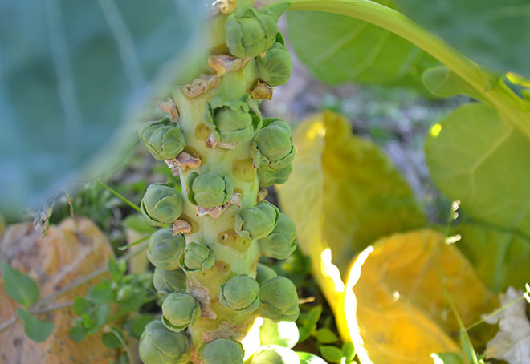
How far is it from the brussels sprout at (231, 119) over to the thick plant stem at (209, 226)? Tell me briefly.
Roughly 0.078 meters in a straight line.
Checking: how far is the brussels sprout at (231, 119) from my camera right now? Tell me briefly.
Approximately 0.416 meters.
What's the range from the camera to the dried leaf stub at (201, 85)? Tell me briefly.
Maybe 0.422 meters.
